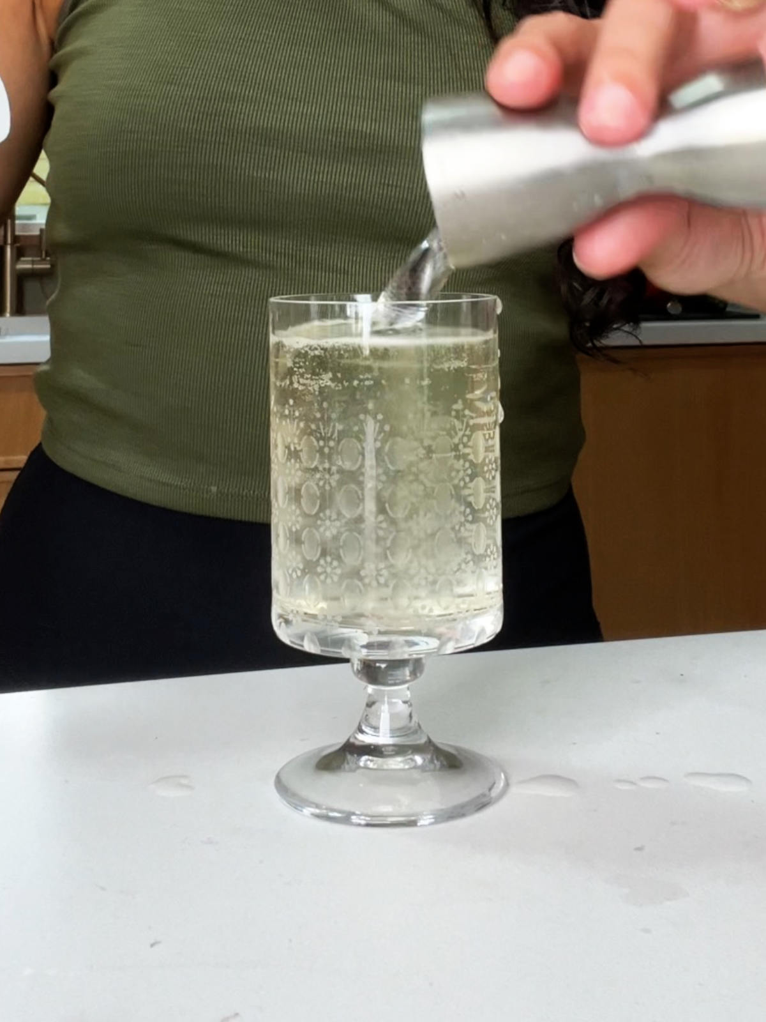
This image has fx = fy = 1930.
- Give the depth of the glass stem relative to the camera.
- 55.7 centimeters.
- Under 30 centimeters from the camera, the spot at (309, 391)?
- No.
- What distance separates the glass rim from the camera?
- 52.7 centimeters.
- What's nearer the camera in this picture, the spot at (545, 133) or the spot at (180, 694)?
- The spot at (545, 133).
- Estimate how far from the lens the footed glass is.
- 51.8 centimeters.
- Using depth, how far is the spot at (309, 391) from the glass stem located at (389, 704)?
- 9.7 centimeters.
- Guess how far the spot at (600, 847) is from the lens.
- 50.3 centimeters.
- I want to know how far the glass rim located at (373, 299) is from the footed glass located at (384, 531).
- 6.4 centimeters.
